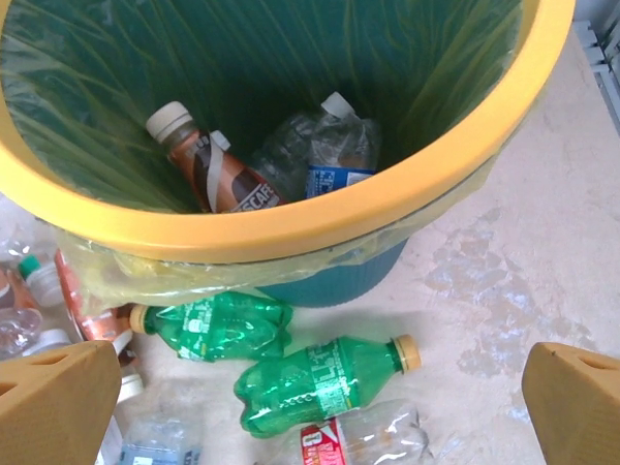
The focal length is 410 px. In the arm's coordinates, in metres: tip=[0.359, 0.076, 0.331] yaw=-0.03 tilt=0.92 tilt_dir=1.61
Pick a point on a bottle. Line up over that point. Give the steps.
Bottle: at (318, 382)
Spot straight below the gripper: (354, 395)
Offset right in the image ≈ -0.028 m
Offset up in the image ≈ 0.009 m
Image right, in the arm's axes = (cos(yaw), sin(yaw)) = (cos(-0.03), sin(-0.03)) = (1.000, -0.030)
Image up, in the arm's axes = (-sin(yaw), cos(yaw)) = (0.030, 1.000)
Move = offset right × image right + offset up × image up = -0.028 × (1.000, -0.030) + 0.009 × (0.030, 1.000) = (-0.028, 0.010) m
New position = tip + move = (0.359, 0.076) + (-0.028, 0.010) = (0.331, 0.086) m
Length of the move = √((-0.028)² + 0.010²) = 0.030 m
Lined up to begin with (within 0.02 m)? 0.030 ≥ 0.02, so no
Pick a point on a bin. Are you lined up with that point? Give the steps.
Bin: at (436, 54)
Spot straight below the gripper: (354, 395)
Offset right in the image ≈ 0.067 m
Offset up in the image ≈ 0.206 m
Image right, in the arm's axes = (cos(yaw), sin(yaw)) = (cos(-0.03), sin(-0.03)) = (1.000, -0.030)
Image up, in the arm's axes = (-sin(yaw), cos(yaw)) = (0.030, 1.000)
Move = offset right × image right + offset up × image up = 0.067 × (1.000, -0.030) + 0.206 × (0.030, 1.000) = (0.073, 0.204) m
New position = tip + move = (0.359, 0.076) + (0.073, 0.204) = (0.432, 0.280) m
Length of the move = √(0.073² + 0.204²) = 0.217 m
Lined up (within 0.02 m)? 0.217 ≥ 0.02, so no
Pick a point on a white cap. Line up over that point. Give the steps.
White cap: at (172, 116)
Spot straight below the gripper: (354, 395)
Offset right in the image ≈ -0.124 m
Offset up in the image ≈ 0.183 m
Image right, in the arm's axes = (cos(yaw), sin(yaw)) = (cos(-0.03), sin(-0.03)) = (1.000, -0.030)
Image up, in the arm's axes = (-sin(yaw), cos(yaw)) = (0.030, 1.000)
Move = offset right × image right + offset up × image up = -0.124 × (1.000, -0.030) + 0.183 × (0.030, 1.000) = (-0.119, 0.187) m
New position = tip + move = (0.359, 0.076) + (-0.119, 0.187) = (0.240, 0.263) m
Length of the move = √((-0.119)² + 0.187²) = 0.222 m
Lined up to begin with (within 0.02 m)? 0.222 ≥ 0.02, so no
